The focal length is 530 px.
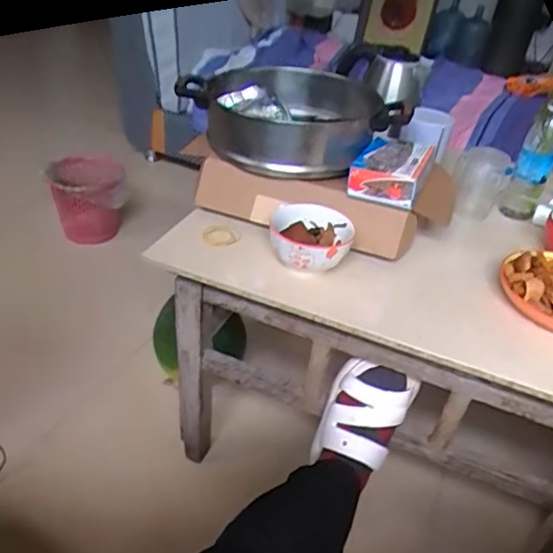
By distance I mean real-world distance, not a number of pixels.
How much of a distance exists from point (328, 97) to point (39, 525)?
1.05m

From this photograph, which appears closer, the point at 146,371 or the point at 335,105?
the point at 335,105

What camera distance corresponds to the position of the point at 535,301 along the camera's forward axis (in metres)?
0.78

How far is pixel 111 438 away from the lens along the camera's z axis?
132.8 centimetres

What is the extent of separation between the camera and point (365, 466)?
2.570 feet

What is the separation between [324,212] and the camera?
2.836ft

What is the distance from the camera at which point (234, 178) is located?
0.97m

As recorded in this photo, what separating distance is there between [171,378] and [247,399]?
213 mm

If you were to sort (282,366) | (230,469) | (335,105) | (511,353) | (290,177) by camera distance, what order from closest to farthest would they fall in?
(511,353)
(290,177)
(335,105)
(230,469)
(282,366)

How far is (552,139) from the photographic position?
3.314ft

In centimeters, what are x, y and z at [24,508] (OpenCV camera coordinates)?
(-51.6, 47.5, 108.1)

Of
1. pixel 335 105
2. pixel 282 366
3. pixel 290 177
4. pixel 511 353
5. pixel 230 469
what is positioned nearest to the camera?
pixel 511 353

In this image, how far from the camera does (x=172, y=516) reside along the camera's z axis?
3.939ft

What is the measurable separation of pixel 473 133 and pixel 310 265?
127.8cm

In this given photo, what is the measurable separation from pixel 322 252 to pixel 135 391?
0.78 metres

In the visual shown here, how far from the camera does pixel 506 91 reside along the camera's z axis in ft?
7.34

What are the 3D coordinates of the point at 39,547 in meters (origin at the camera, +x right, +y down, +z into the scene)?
(-0.480, 0.549, 1.071)

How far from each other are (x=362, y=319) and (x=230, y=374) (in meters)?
0.26

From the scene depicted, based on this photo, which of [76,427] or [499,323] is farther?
[76,427]

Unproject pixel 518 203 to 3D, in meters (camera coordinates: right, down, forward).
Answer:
(0.500, -0.151, 1.091)

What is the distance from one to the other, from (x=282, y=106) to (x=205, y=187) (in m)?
0.21

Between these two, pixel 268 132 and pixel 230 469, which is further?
pixel 230 469

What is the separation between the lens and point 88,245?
1742 millimetres
